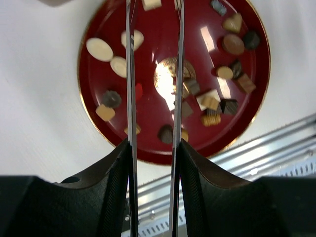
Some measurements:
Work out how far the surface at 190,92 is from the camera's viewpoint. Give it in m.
0.311 metres
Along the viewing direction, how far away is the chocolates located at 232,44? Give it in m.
0.296 metres
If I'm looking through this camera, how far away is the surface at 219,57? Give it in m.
0.317 metres
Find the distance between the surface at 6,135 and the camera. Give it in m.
0.331 metres
